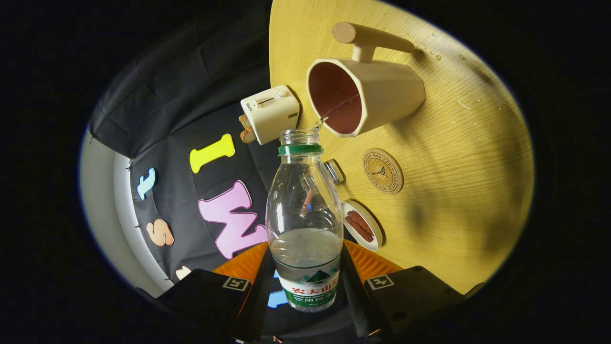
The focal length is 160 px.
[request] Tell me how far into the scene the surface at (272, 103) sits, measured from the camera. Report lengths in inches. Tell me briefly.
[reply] The surface at (272, 103) is at a depth of 14.6 inches.
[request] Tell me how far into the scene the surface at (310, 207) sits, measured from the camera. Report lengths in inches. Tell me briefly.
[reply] The surface at (310, 207) is at a depth of 3.9 inches.
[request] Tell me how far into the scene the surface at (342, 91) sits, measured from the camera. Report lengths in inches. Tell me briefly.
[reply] The surface at (342, 91) is at a depth of 5.6 inches.
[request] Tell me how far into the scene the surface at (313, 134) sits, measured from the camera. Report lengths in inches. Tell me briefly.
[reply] The surface at (313, 134) is at a depth of 4.1 inches.
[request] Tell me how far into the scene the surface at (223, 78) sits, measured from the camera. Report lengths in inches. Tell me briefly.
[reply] The surface at (223, 78) is at a depth of 24.2 inches.
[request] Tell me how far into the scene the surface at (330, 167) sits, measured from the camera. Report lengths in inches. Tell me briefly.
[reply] The surface at (330, 167) is at a depth of 16.2 inches.
